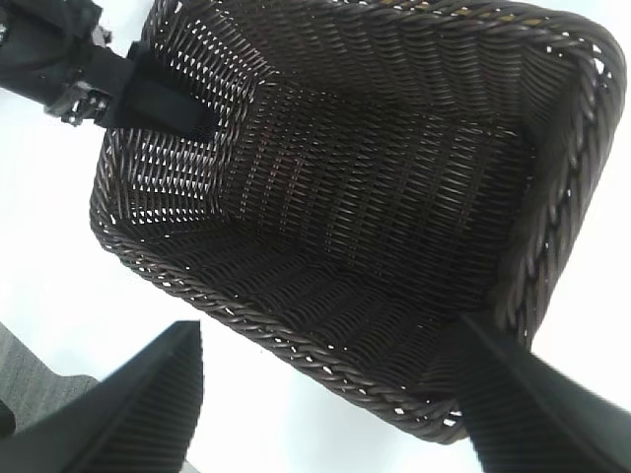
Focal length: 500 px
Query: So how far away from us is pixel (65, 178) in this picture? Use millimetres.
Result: 501
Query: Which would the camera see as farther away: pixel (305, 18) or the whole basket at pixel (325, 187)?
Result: whole basket at pixel (325, 187)
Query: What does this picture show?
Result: A dark brown woven basket sits on a white surface, seen from above, with black gripper parts at the edges of the view.
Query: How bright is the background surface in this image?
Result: Very bright, almost washed out to white.
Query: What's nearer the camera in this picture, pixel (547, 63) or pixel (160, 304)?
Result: pixel (547, 63)
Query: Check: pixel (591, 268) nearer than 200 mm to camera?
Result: no
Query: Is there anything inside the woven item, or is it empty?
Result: It looks empty.
